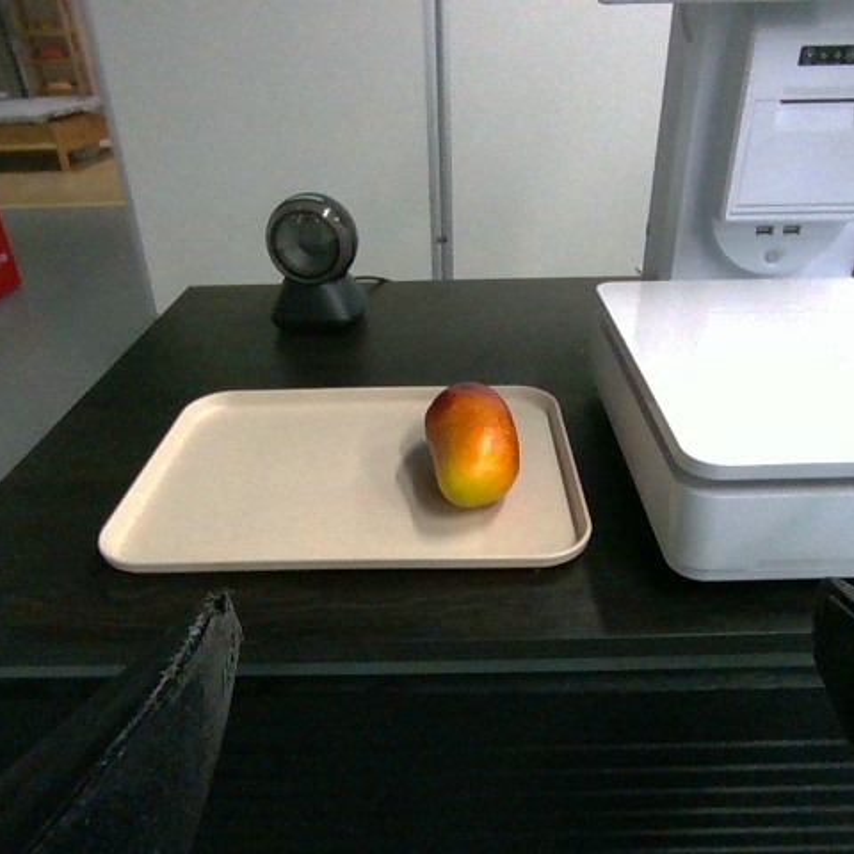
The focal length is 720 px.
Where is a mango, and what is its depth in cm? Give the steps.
Position in the image: (470, 445)
Endpoints: (431, 454), (518, 437)
Size in the image = √((518 − 431)² + (454 − 437)²) = 89 px
Real size ≈ 5.7 cm
Depth = focal length × real size ÷ size in the image = 720 × 5.7 ÷ 89 = 46.1 cm
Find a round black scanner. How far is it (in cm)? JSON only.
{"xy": [314, 258], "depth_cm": 72.7}
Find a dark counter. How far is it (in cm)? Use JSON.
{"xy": [139, 612], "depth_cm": 40.1}
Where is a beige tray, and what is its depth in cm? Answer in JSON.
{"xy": [265, 483], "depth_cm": 50.3}
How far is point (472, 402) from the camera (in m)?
0.479
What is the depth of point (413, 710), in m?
0.398
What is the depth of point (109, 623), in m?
0.395
